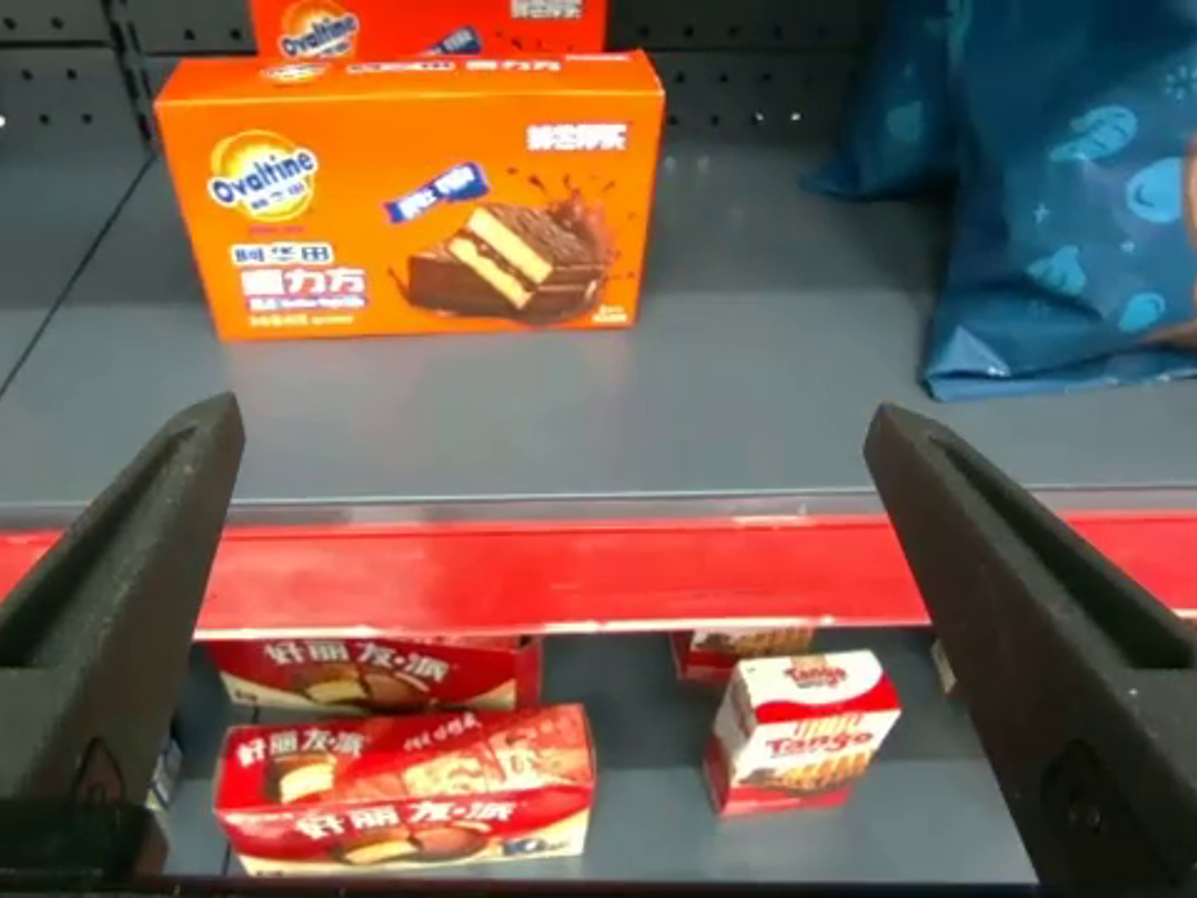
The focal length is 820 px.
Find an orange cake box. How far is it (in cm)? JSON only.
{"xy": [415, 195], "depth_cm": 31.2}
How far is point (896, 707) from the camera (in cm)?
55.6
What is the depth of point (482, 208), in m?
0.32
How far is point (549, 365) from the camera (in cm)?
34.7
